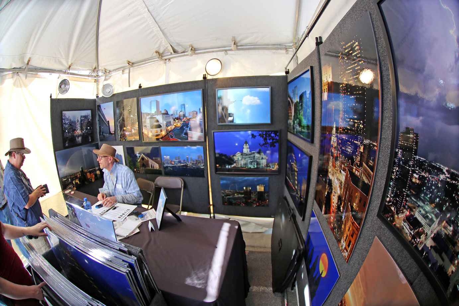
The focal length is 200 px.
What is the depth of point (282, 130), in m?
2.456
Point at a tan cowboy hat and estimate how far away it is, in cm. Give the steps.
Pixel: (106, 151)
Endpoints: (94, 148), (119, 159)
Span in the image = √((119 − 94)² + (159 − 148)²) = 27 px
Physical span ≈ 31.3 cm
Distance from the camera = focal length × physical span / span in the image = 200 × 31.3 / 27 = 231.9 cm
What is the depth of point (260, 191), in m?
2.657
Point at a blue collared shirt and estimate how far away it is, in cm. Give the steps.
Pixel: (20, 196)
Endpoints: (7, 161), (32, 225)
Span in the image = √((32 − 7)² + (225 − 161)²) = 69 px
Physical span ≈ 69.3 cm
Distance from the camera = focal length × physical span / span in the image = 200 × 69.3 / 69 = 200.9 cm
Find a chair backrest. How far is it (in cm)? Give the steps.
Pixel: (171, 185)
Endpoints: (158, 176), (182, 196)
Span in the image = √((182 − 158)² + (196 − 176)²) = 31 px
Physical span ≈ 45.4 cm
Distance from the camera = focal length × physical span / span in the image = 200 × 45.4 / 31 = 292.9 cm
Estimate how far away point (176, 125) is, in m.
2.780
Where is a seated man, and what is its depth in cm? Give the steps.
Pixel: (116, 179)
Endpoints: (102, 145), (127, 203)
Span in the image = √((127 − 102)² + (203 − 145)²) = 63 px
Physical span ≈ 75.4 cm
Distance from the camera = focal length × physical span / span in the image = 200 × 75.4 / 63 = 239.4 cm
